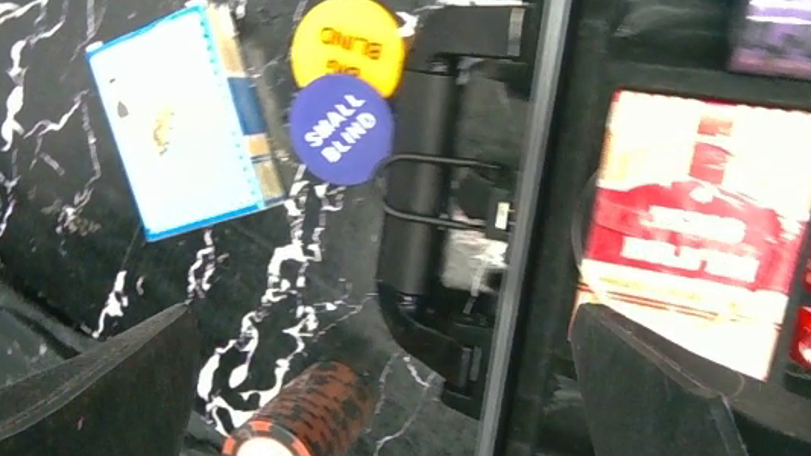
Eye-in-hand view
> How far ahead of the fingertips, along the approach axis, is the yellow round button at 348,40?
Roughly 15.4 cm.
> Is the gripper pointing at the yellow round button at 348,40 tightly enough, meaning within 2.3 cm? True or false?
False.
